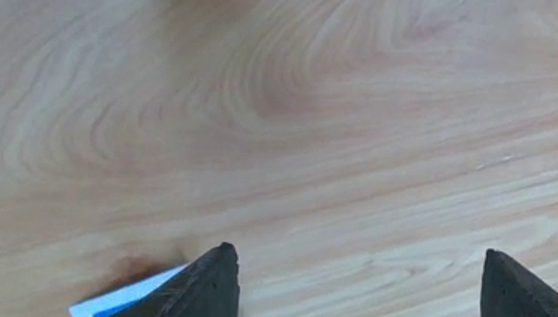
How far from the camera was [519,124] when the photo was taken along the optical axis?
0.227 m

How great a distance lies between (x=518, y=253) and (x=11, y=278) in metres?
0.182

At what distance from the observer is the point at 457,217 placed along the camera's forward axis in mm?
241

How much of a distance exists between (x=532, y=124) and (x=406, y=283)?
7.6 centimetres

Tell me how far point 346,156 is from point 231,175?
1.53 inches

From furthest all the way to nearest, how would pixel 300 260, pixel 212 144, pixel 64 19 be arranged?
1. pixel 300 260
2. pixel 212 144
3. pixel 64 19

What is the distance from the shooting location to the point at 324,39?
8.19 inches

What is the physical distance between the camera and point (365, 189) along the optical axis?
23.3 cm

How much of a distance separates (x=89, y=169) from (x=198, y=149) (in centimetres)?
3.5

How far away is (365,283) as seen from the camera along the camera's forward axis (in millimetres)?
251

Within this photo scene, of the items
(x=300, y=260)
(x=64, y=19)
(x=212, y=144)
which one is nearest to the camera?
(x=64, y=19)

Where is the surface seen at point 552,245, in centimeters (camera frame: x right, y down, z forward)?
(10.7, 3.4, 25.2)

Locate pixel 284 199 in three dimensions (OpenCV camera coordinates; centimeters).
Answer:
(0.3, 1.4, 23.2)

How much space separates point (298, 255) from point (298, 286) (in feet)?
0.046

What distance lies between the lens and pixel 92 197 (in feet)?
0.741

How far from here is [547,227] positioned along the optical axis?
0.247m

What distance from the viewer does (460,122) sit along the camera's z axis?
0.224 meters

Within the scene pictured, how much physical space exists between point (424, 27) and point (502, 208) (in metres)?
0.078

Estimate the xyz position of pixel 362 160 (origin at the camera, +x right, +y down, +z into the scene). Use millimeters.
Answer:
(29, 1, 228)

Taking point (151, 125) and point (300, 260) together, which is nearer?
point (151, 125)

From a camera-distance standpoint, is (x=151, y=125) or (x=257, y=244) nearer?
(x=151, y=125)

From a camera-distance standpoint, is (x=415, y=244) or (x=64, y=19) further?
(x=415, y=244)

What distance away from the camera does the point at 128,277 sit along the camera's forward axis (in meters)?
0.241
